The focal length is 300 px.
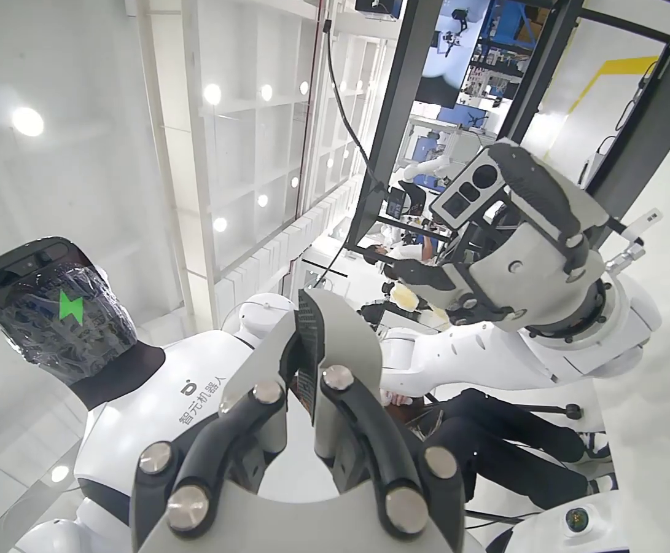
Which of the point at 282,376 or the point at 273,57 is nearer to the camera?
the point at 282,376

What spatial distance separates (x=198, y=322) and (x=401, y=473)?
430.1 centimetres

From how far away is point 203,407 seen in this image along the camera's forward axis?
345 mm

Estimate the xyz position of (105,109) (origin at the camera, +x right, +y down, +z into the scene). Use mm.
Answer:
(-2000, -1455, 2399)

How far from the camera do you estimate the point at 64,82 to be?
206.8 cm

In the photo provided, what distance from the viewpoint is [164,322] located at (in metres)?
3.65

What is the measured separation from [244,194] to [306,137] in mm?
1497

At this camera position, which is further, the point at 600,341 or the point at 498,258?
the point at 600,341

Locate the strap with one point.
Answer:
[341,111]

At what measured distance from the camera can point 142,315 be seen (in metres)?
3.45

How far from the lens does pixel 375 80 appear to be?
509.6cm

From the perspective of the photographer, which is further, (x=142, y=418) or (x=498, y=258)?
(x=142, y=418)

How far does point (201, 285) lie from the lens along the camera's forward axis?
3539mm

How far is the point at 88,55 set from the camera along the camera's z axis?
84.37 inches

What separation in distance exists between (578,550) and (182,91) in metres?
3.40

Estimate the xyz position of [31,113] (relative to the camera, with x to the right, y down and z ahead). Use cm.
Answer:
(-227.0, -123.3, 194.9)

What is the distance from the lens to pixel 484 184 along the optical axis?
252 mm

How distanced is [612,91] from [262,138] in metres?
3.57
